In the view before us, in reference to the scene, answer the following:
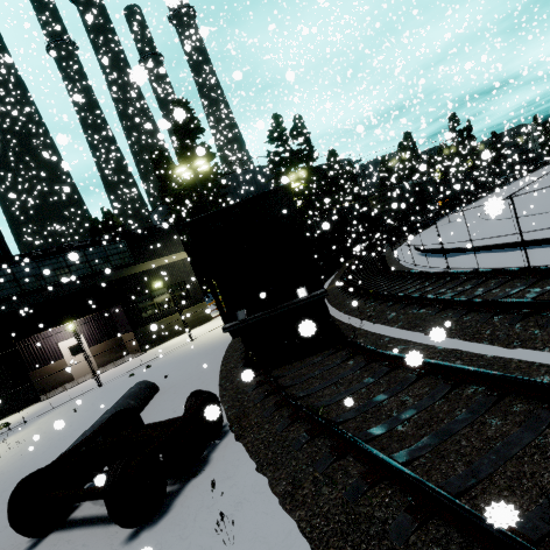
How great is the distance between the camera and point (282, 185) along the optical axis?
32.1 ft

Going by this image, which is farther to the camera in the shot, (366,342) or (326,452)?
(366,342)

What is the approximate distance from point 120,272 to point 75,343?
208 inches

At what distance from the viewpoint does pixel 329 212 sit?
3604 cm

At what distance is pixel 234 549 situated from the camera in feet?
12.6

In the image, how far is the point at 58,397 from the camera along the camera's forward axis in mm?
18881

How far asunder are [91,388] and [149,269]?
9860mm

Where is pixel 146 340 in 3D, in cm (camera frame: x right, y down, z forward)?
(-849, 446, 2459)

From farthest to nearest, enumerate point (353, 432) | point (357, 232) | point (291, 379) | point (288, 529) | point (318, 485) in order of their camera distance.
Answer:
point (357, 232)
point (291, 379)
point (353, 432)
point (318, 485)
point (288, 529)

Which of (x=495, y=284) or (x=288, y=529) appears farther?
(x=495, y=284)

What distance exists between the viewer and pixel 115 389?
1545 centimetres

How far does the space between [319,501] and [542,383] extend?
9.69ft

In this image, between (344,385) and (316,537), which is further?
(344,385)

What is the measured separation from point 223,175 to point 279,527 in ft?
128

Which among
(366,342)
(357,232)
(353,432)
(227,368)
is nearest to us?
(353,432)

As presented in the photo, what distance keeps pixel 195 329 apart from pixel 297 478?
75.7ft

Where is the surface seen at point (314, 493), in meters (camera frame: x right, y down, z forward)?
(0.46, 2.62, 4.19)

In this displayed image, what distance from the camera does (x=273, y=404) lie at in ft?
23.1

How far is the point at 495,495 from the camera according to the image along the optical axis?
316 cm

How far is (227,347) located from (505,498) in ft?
42.6

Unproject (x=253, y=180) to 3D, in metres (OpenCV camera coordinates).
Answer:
(-2.48, -10.84, 45.15)

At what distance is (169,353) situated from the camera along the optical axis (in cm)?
1984

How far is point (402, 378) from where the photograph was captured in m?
6.27
